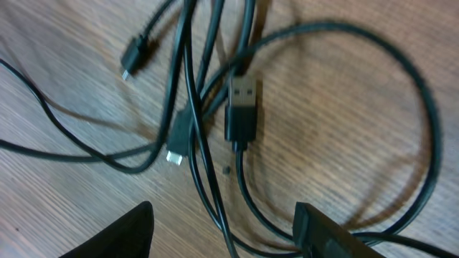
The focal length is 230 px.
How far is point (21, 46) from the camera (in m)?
0.155
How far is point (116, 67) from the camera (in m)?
0.133
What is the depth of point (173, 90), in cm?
12.1
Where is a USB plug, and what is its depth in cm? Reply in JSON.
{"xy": [241, 112], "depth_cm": 10.5}
